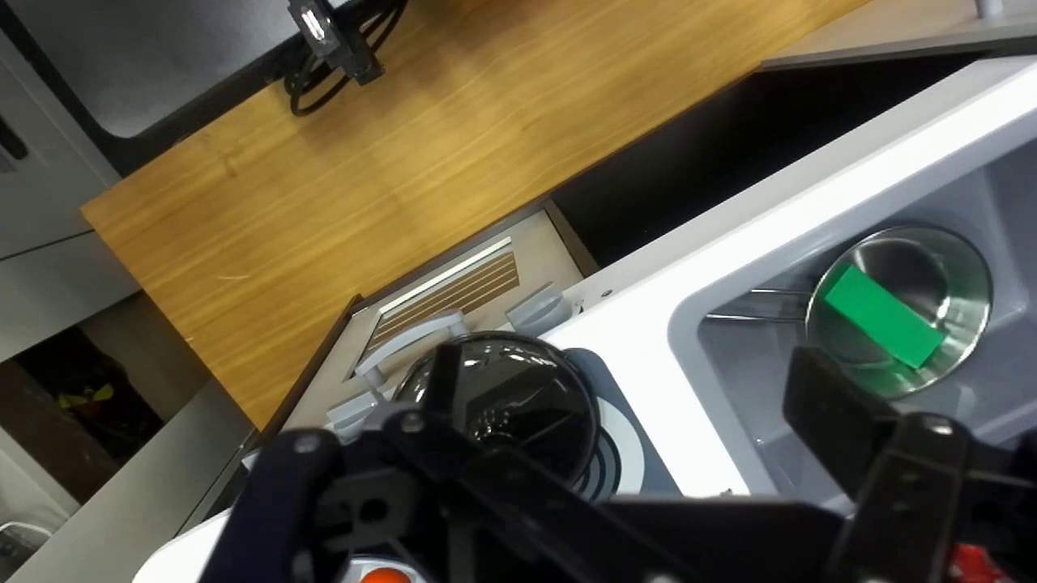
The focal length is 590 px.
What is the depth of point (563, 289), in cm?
44.7
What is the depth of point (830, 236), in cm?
32.1
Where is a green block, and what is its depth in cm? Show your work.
Location: (882, 316)
Opposite edges: (868, 336), (898, 299)
Apparent span = √((898 − 868)² + (336 − 299)²) = 48 px
Real span ≈ 3.0 cm
Depth = focal length × real span / apparent span = 590 × 3.0 / 48 = 36.9 cm
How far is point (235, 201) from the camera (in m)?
0.81
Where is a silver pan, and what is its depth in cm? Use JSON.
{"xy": [911, 262], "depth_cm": 39.7}
